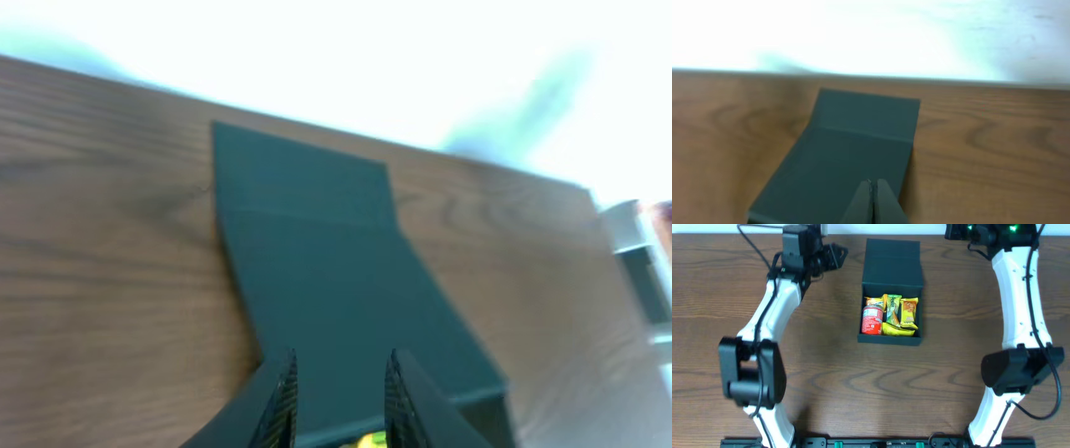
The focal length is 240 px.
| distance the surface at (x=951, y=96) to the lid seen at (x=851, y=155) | 197 millimetres |
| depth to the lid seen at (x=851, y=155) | 393 millimetres |
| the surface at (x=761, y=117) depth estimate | 493 millimetres |
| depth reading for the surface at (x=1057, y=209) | 313 millimetres |
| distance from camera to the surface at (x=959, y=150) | 371 millimetres |
